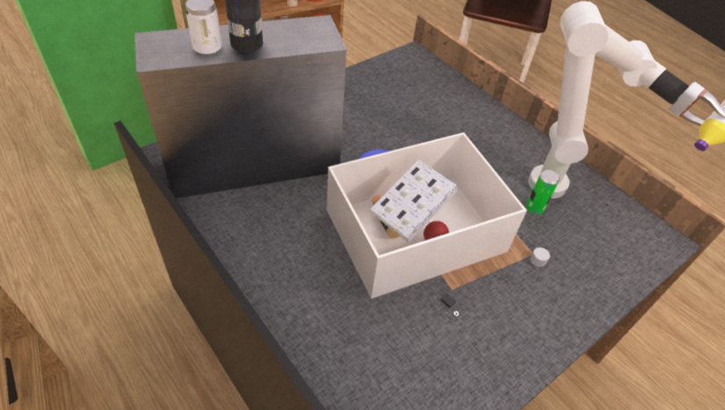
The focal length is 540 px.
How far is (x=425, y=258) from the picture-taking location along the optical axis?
4.169ft

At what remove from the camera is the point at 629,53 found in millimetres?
1349

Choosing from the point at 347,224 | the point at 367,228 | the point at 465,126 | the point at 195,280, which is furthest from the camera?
the point at 465,126

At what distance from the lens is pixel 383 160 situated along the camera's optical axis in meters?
1.411

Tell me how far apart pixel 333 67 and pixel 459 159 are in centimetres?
46.1

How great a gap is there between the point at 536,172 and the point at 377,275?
652mm

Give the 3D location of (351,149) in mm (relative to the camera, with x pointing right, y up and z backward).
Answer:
(-34, 171, -1649)

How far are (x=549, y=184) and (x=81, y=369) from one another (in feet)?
5.520

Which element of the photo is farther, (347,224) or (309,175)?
(309,175)

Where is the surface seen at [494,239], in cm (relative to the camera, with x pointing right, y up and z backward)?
(33.0, -8.6, -134.5)

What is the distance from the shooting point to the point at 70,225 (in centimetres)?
229.1

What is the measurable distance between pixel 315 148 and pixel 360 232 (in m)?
0.346

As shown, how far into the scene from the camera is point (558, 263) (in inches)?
55.91

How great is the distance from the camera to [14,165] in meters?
2.492

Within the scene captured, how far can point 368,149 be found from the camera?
1655mm

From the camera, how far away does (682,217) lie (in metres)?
1.501

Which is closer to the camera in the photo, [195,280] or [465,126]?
[195,280]

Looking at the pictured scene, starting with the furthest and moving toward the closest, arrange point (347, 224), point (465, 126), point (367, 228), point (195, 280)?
1. point (465, 126)
2. point (195, 280)
3. point (367, 228)
4. point (347, 224)

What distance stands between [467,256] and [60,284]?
1.646 meters

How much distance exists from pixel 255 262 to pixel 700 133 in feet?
3.922

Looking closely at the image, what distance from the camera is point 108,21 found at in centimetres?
210.5

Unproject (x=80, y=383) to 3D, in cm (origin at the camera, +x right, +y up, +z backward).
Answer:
(-97.9, -61.9, -185.6)
